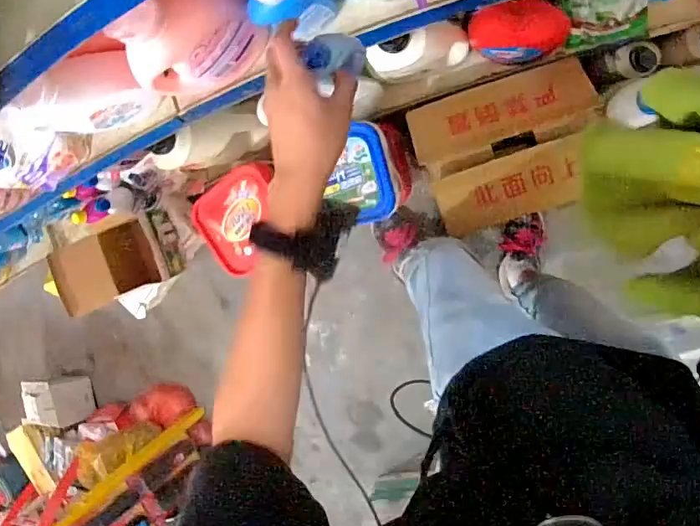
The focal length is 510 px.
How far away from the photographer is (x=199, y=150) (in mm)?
1043

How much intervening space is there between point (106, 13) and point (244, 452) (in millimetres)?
394

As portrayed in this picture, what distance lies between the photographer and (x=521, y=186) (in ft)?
3.258

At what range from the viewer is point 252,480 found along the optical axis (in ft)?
1.238

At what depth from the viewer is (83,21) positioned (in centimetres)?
37.8

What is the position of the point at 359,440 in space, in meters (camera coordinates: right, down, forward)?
(0.030, 0.551, 1.531)

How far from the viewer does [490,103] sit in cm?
94.5

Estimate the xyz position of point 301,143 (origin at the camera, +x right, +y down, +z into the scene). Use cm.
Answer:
(-3.9, -9.5, 40.1)

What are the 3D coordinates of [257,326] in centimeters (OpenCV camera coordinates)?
(-7.5, 5.1, 41.2)

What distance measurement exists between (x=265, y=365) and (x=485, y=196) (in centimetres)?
72.8

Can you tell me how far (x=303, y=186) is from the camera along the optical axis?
0.406 meters

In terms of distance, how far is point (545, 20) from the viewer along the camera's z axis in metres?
0.837

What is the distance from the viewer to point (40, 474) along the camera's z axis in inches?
62.32

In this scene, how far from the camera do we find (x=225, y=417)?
41.2 cm
